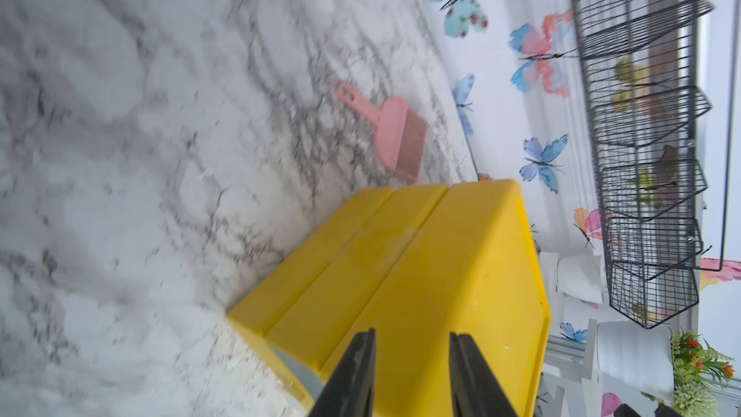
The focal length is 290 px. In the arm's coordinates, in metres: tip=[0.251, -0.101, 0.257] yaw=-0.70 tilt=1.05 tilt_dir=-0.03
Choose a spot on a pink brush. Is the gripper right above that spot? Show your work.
Pink brush: pixel (399, 125)
Where the gripper would land: (177, 265)
Gap right in the picture ≈ 0.276 m
Gap up in the picture ≈ 0.174 m
Picture right, in the arm's axes = (cos(yaw), sin(yaw)) = (cos(-0.70), sin(-0.70)) = (0.765, -0.644)
Picture up, in the arm's axes = (-sin(yaw), cos(yaw)) = (0.644, 0.765)
Move = gap right * picture right + gap up * picture up = 0.276 * (0.765, -0.644) + 0.174 * (0.644, 0.765) = (0.323, -0.045) m
Target = tip + move = (0.251, -0.101) + (0.323, -0.045) = (0.574, -0.146) m
Distance to move = sqrt(0.323^2 + (-0.045)^2) = 0.326 m
Lined up (within 0.02 m)? 0.326 >= 0.02, so no
